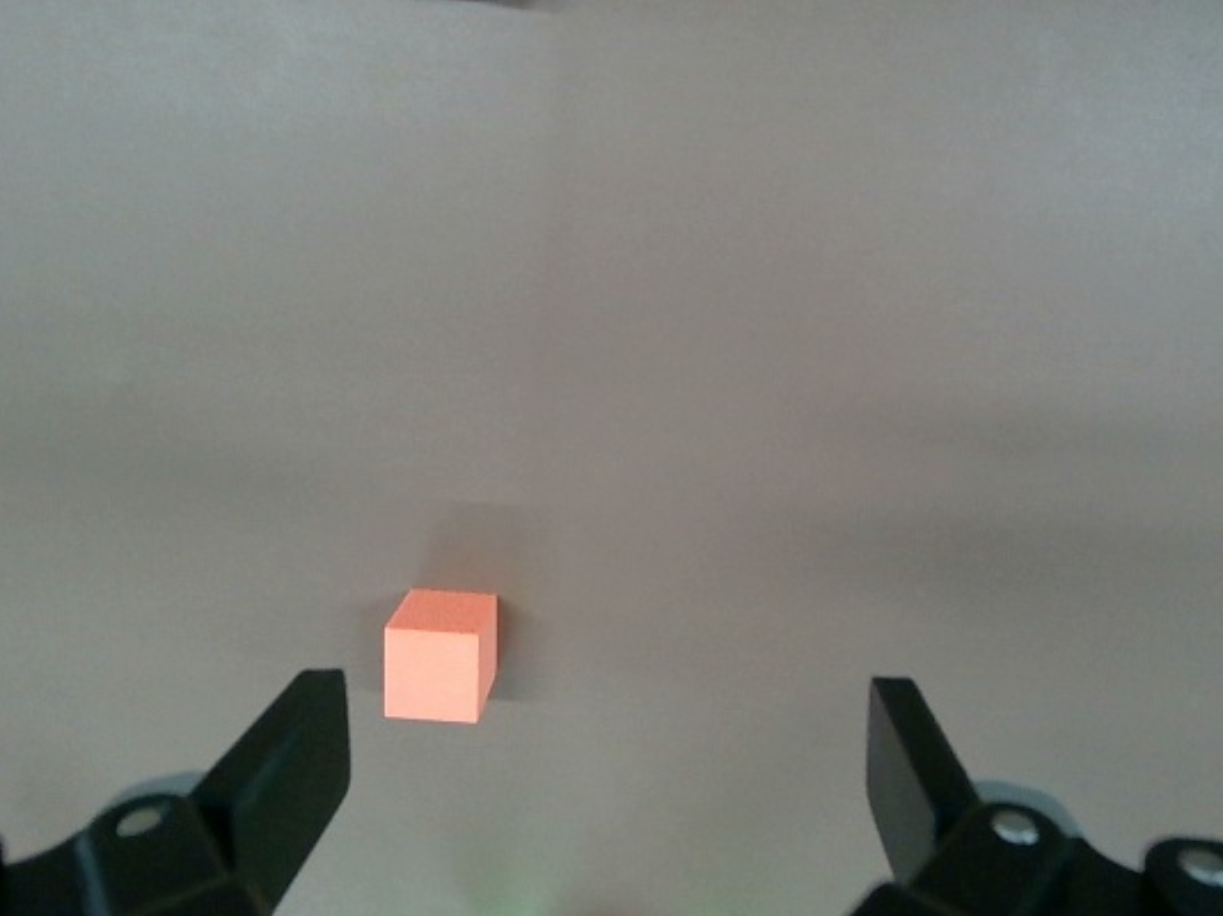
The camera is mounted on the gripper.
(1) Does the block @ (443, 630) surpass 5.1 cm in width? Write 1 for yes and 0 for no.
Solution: 1
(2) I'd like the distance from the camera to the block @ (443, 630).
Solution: Around 55.9 cm.
